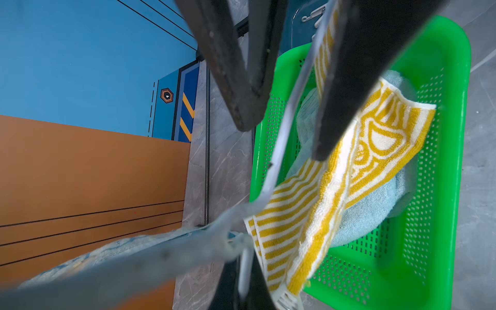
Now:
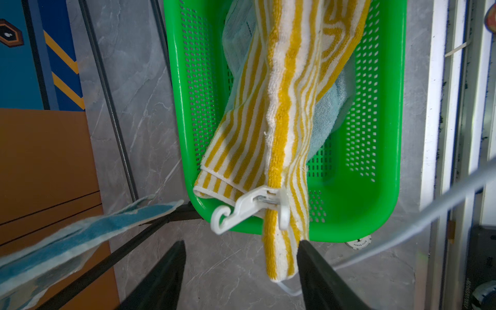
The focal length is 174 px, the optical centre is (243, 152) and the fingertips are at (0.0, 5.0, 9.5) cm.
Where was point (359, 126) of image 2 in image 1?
[417, 223]
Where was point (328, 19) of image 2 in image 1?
[391, 124]
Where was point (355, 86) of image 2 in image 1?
[416, 184]
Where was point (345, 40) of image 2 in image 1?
[405, 146]
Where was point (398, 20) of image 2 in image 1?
[455, 138]
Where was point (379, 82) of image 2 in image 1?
[434, 191]
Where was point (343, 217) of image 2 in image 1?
[388, 307]
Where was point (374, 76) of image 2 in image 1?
[431, 184]
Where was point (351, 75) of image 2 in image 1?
[412, 173]
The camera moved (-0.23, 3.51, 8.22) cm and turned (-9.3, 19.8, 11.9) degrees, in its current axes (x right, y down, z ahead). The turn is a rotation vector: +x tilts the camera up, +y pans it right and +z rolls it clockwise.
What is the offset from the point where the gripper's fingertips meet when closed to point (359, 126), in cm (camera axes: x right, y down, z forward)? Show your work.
In image 1: (417, 223)
Lens distortion: small
With the camera's turn undone = (417, 223) rotated by (9.3, -19.8, -11.9) degrees = (327, 158)
Disparity in x = 327 − 359 = -32 px
Pixels from centre = 327 − 243 = 84 px
Depth = (focal length × move right − pixels from centre × move ahead) ÷ disparity = (174 × (-0.23) − 84 × 8.22) ÷ (-32) = (-40.02 − 690.48) ÷ (-32) = -730.5 ÷ (-32) = 22.8 cm
Right of the camera ≈ 15.3 cm
Down from the camera ≈ -3.1 cm
From the fingertips = (right, down, depth) − fingertips = (15.3, -3.1, 22.8) − (0.0, 5.0, 9.5) = (15.3, -8.1, 13.3) cm
Between the fingers? no
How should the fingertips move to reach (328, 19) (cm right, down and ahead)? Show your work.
In image 1: (391, 124)
Lens distortion: small, but non-square pixels can throw off triangulation
Depth by eye ≈ 21.4 cm
Right of the camera ≈ 10.6 cm
Down from the camera ≈ -15.4 cm
From the fingertips = (right, down, depth) − fingertips = (10.6, -15.4, 21.4) − (0.0, 5.0, 9.5) = (10.6, -20.4, 11.9) cm
Between the fingers? no
